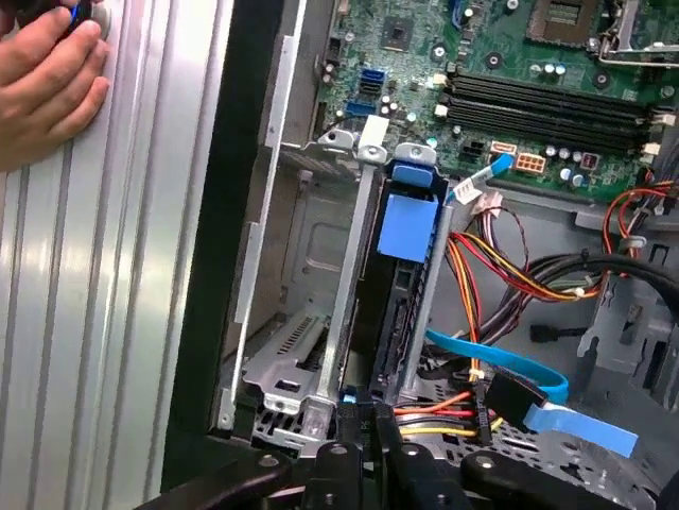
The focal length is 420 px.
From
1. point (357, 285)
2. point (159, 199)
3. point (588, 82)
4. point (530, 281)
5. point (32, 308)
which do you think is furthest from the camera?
point (32, 308)

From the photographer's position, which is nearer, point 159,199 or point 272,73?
point 272,73

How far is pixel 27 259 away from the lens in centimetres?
38.4

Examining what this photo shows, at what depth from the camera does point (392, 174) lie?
181 mm

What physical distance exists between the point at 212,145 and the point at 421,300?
0.112 metres

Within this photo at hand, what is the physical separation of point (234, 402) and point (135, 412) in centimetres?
26.1

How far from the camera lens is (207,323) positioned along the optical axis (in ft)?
0.585

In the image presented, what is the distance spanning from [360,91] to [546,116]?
133 mm

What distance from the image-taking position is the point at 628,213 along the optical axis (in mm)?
296

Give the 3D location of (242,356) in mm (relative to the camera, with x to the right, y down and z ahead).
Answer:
(-43, 42, 185)

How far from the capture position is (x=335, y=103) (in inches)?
12.25

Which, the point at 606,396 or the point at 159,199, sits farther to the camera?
the point at 159,199

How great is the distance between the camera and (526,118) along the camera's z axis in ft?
0.958

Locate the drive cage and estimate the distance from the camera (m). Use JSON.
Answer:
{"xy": [308, 244], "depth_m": 0.342}

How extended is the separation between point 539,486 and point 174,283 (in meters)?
0.338

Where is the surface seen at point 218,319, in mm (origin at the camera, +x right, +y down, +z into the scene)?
(-51, 25, 178)

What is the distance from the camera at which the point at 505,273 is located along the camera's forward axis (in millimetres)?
262

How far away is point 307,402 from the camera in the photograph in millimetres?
196

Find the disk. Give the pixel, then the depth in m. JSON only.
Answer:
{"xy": [408, 228], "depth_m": 0.179}
